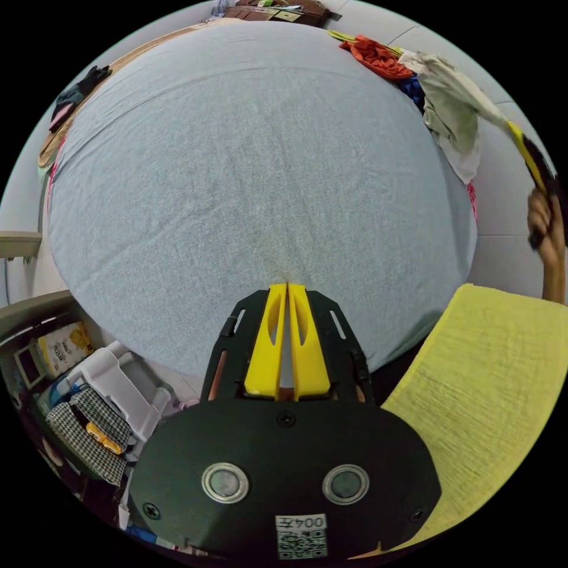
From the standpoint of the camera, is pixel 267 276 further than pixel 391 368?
No

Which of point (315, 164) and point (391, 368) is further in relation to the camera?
point (391, 368)

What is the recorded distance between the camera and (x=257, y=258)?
17.3cm

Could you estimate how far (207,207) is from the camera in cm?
15.6

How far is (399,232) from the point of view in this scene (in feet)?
0.686

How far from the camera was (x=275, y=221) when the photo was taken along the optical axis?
0.563 ft

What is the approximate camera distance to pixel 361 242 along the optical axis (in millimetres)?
196

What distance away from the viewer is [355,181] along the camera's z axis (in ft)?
0.609

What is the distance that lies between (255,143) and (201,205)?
0.103 meters

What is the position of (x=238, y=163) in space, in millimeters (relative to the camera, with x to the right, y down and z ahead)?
(-56, -145, 155)

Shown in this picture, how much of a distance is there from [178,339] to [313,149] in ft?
0.949

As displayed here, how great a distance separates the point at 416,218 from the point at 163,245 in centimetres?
36.8

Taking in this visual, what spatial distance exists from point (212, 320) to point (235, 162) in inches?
7.18

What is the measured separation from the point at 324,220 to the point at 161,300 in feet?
0.689

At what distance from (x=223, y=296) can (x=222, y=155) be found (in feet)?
0.544

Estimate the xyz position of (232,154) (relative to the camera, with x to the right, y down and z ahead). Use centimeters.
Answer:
(-6.3, -15.9, 15.2)

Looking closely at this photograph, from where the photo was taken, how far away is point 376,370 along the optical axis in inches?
9.47

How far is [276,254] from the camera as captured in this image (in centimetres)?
17.6

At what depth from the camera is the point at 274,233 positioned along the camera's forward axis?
0.567ft

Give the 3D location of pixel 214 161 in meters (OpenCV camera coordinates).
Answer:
(-0.084, -0.150, 0.149)
